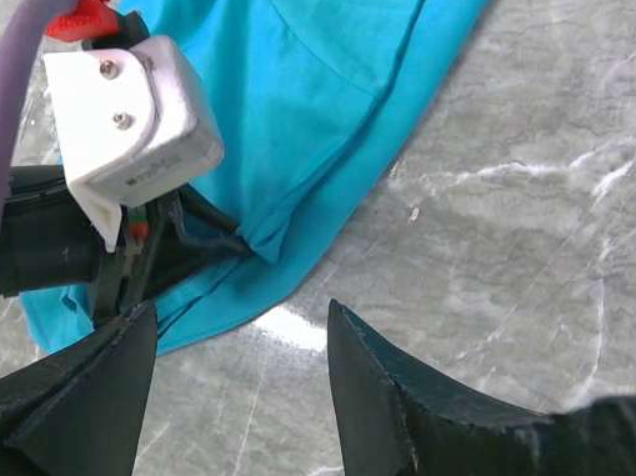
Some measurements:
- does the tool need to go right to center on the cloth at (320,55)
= Yes
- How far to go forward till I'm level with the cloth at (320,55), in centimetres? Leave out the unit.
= 18.4
